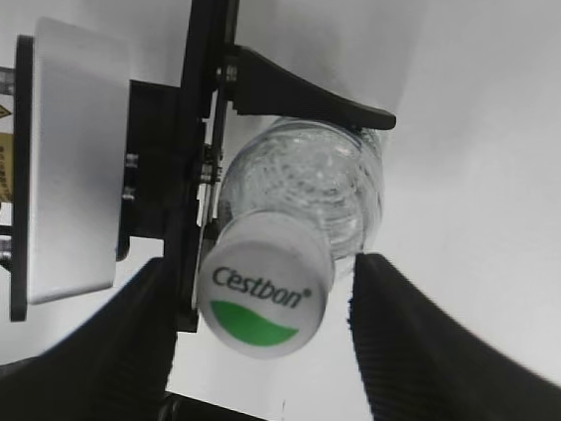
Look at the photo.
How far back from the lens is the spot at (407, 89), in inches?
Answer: 10.3 inches
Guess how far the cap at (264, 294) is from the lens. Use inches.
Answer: 4.4 inches
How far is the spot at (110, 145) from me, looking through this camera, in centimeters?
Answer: 12.2 centimeters
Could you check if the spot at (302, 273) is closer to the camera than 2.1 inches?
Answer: no
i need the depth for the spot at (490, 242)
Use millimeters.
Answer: 279 millimeters
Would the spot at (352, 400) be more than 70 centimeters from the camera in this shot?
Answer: no
